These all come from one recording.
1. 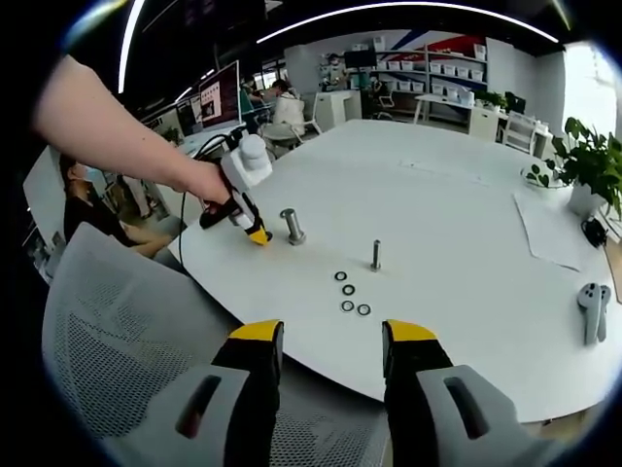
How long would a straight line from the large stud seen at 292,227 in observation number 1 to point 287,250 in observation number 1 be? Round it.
Best guess: 0.05 meters.
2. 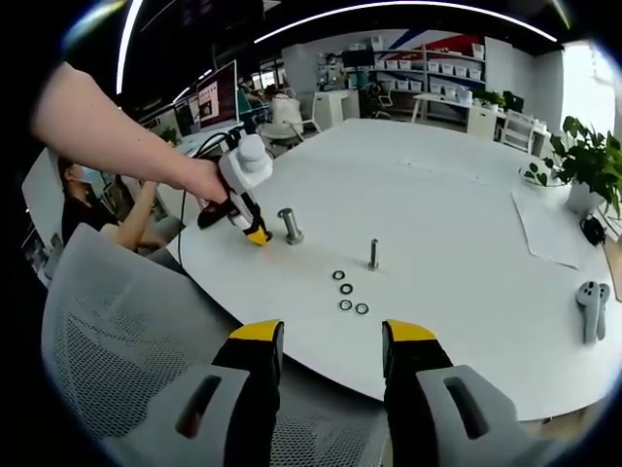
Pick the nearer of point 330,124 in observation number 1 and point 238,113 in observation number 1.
Point 238,113 in observation number 1 is nearer the lens.
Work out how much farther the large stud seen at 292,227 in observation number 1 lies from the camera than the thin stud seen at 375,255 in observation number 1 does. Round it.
About 0.07 meters further away.
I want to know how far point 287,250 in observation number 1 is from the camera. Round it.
Approximately 0.38 meters.
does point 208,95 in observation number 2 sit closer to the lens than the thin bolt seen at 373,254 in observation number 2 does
No
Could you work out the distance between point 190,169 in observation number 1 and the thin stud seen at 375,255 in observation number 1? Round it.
My estimate is 0.31 meters.
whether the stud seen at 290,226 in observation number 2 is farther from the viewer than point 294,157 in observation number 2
No
